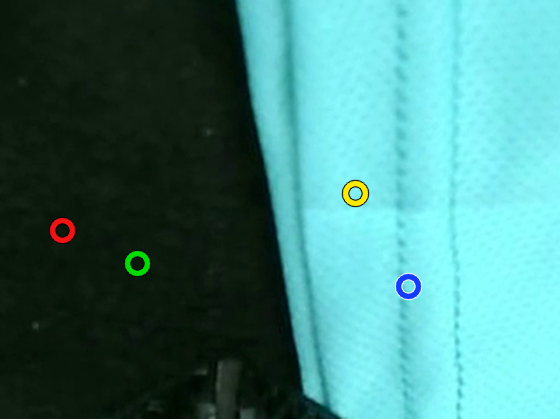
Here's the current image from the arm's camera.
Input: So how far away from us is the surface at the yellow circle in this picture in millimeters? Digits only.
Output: 139
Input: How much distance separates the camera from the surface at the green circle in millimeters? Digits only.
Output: 142
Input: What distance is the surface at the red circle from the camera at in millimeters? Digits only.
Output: 140
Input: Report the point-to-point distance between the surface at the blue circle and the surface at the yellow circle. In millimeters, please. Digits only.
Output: 19
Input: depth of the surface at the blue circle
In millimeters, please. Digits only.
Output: 142
